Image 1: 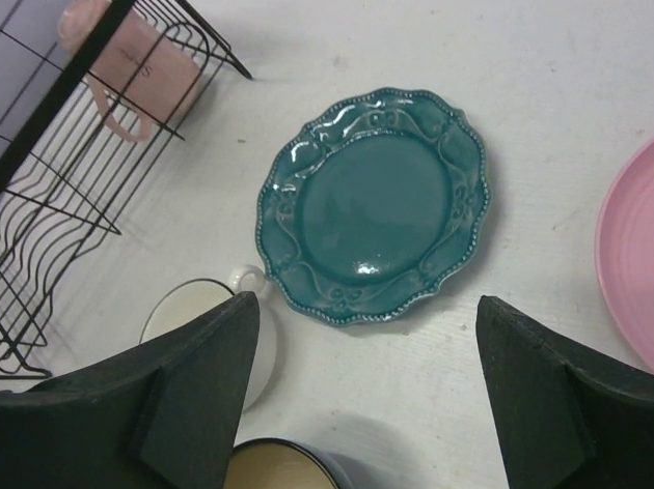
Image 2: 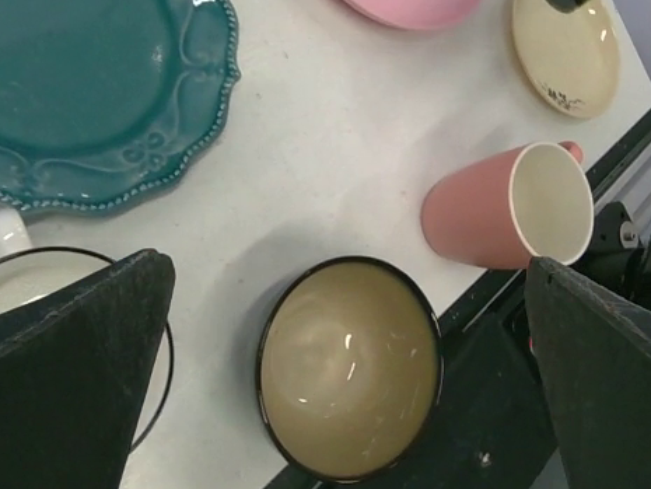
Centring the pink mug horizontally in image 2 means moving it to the left.
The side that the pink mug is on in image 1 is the left.
